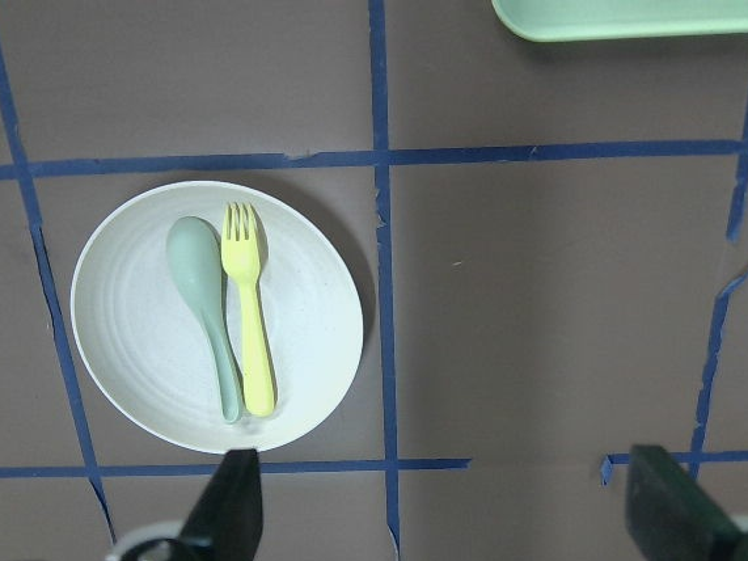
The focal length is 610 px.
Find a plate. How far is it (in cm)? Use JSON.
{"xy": [142, 344], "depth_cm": 43.9}
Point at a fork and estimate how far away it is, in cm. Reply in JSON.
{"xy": [240, 248], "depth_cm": 40.5}
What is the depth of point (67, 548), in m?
0.51
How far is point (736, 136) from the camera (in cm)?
39.4
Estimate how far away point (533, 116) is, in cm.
39.0
